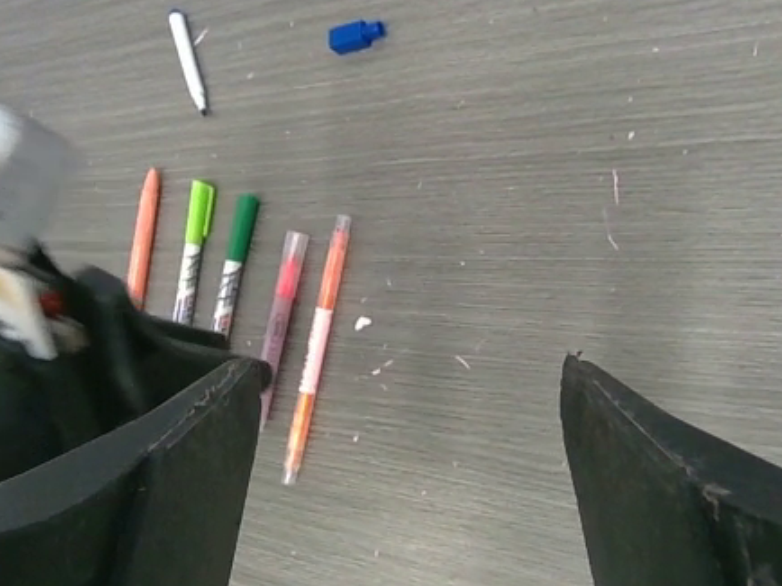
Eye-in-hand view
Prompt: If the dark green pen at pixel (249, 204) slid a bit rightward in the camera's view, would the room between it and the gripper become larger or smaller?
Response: Smaller

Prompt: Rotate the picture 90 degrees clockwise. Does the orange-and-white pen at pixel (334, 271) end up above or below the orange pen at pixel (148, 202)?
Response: Below

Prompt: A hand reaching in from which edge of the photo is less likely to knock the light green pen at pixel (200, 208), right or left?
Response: Right

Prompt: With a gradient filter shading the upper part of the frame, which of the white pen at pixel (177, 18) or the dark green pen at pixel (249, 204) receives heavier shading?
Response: The white pen

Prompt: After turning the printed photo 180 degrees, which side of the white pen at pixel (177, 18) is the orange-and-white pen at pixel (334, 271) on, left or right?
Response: Left

